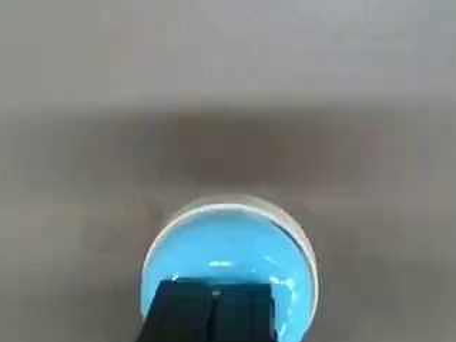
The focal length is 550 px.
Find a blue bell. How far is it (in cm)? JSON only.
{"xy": [228, 247], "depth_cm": 17.5}
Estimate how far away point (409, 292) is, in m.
0.200
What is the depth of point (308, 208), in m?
0.196
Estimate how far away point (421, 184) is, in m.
0.193
